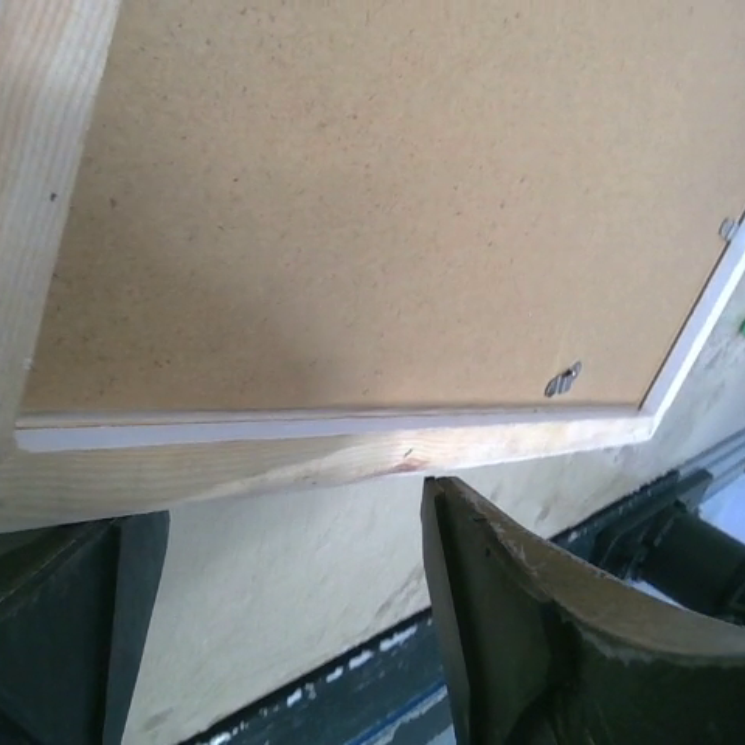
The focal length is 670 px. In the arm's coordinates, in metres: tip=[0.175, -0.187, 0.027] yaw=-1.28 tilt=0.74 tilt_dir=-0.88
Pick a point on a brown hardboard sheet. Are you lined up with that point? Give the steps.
Brown hardboard sheet: pixel (407, 194)
Spot straight below the gripper: (266, 469)
Offset right in the picture: about 0.045 m
Offset up in the picture: about 0.054 m
Picture right, in the arm's axes = (cos(yaw), sin(yaw)) = (cos(-1.28), sin(-1.28)) = (0.287, -0.958)
Picture up, in the arm's axes = (-sin(yaw), cos(yaw)) = (0.958, 0.287)
Move = offset right * picture right + offset up * picture up = 0.045 * (0.287, -0.958) + 0.054 * (0.958, 0.287) = (0.065, -0.028) m
Goal = tip + move = (0.175, -0.187) + (0.065, -0.028) = (0.240, -0.215) m
Distance to move = sqrt(0.065^2 + (-0.028)^2) = 0.071 m
Lined up (within 0.02 m)? 0.071 >= 0.02, so no
